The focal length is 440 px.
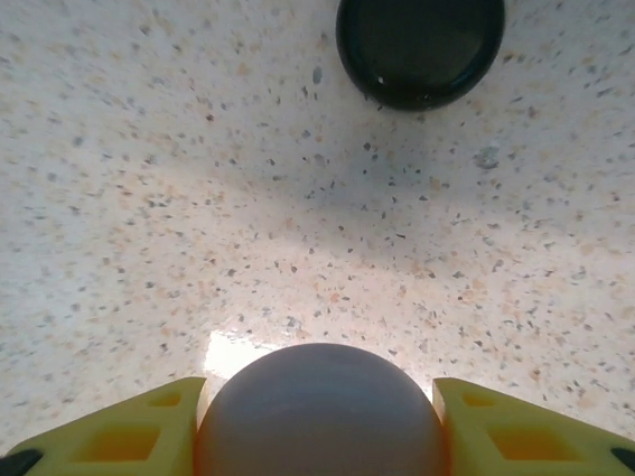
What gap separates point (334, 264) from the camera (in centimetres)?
16.1

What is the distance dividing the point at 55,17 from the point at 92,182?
61 mm

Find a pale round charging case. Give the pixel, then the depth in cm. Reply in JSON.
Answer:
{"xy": [320, 427], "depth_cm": 7.2}

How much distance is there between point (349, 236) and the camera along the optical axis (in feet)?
0.519

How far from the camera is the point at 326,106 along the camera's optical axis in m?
0.151

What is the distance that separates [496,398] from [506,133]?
95 mm

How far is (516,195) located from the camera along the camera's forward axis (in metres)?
0.147

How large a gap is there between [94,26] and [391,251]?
135 mm

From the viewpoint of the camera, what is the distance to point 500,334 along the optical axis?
0.156m

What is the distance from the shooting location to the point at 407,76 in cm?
12.8

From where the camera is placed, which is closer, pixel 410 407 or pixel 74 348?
pixel 410 407

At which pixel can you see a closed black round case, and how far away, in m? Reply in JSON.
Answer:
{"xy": [420, 31], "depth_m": 0.125}

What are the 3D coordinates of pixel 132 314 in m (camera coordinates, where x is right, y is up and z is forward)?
(-0.075, -0.031, 0.177)

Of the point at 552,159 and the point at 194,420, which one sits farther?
the point at 552,159

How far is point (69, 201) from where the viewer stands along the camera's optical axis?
0.172 m

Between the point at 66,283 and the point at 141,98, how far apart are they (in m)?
0.083

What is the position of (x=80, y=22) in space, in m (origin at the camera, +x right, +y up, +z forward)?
(-0.087, 0.079, 0.159)

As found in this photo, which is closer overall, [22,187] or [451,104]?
[451,104]

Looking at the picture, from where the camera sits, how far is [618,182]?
0.465ft
